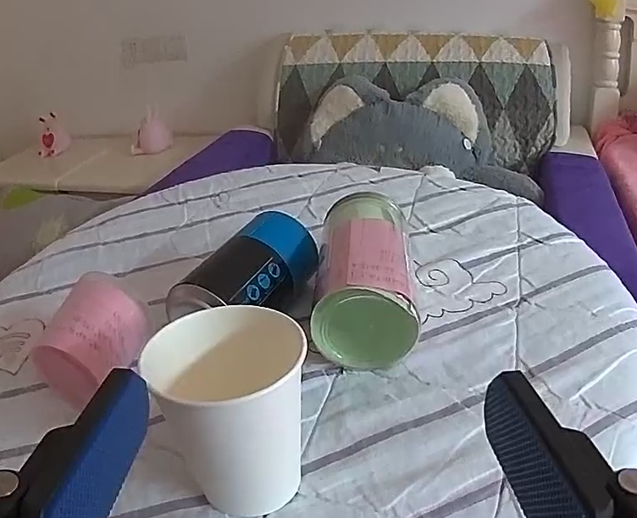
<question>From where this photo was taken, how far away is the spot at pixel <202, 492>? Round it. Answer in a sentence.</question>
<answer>From where the picture was taken, the spot at pixel <202, 492> is about 10in away.</answer>
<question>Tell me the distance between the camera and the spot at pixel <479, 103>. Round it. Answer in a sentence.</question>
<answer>The camera depth at the spot at pixel <479, 103> is 41in.</answer>
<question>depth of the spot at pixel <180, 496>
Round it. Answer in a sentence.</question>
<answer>As far as I can tell, the spot at pixel <180, 496> is 10in from the camera.</answer>
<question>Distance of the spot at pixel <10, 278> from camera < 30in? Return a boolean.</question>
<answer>True</answer>
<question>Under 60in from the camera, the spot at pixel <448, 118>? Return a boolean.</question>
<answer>True</answer>
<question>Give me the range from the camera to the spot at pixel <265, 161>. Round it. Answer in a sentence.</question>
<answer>From where the picture was taken, the spot at pixel <265, 161> is about 47in away.</answer>
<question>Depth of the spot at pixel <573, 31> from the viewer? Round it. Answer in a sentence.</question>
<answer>The spot at pixel <573, 31> has a depth from the camera of 43in.</answer>
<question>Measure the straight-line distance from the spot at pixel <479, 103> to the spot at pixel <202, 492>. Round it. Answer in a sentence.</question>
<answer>The 3D distance between the spot at pixel <479, 103> and the spot at pixel <202, 492> comes to 40in.</answer>
